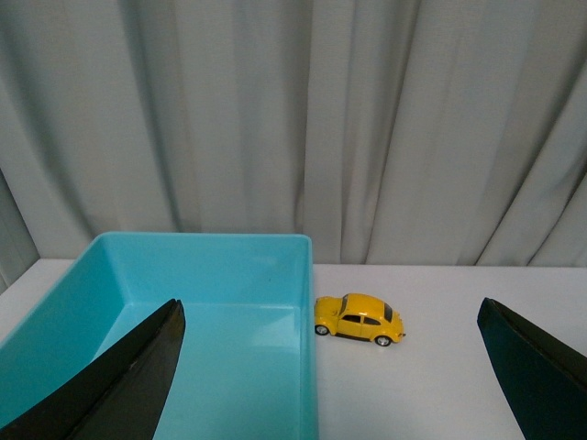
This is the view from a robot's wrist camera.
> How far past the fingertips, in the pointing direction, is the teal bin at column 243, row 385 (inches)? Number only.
6.3
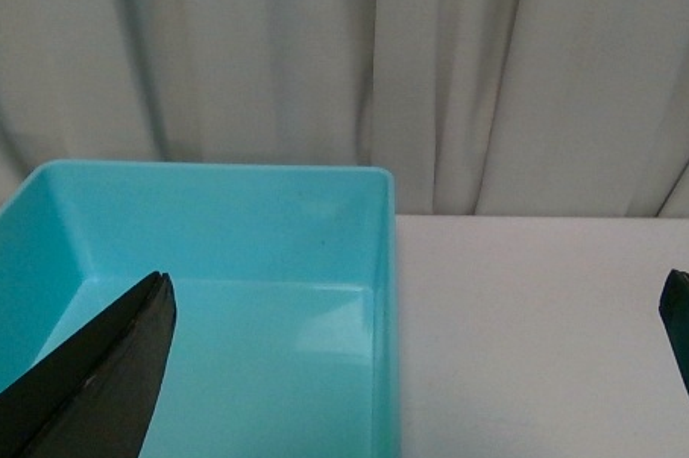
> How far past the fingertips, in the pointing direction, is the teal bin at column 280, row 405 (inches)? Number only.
6.5
